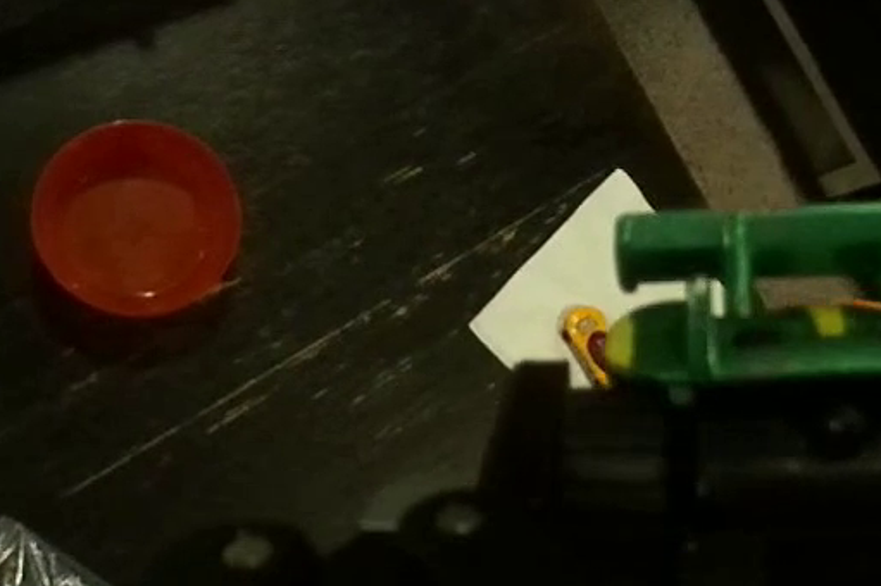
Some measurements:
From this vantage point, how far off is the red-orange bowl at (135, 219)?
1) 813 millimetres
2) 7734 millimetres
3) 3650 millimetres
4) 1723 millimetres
1
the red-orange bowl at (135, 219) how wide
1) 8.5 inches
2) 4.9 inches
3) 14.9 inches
2
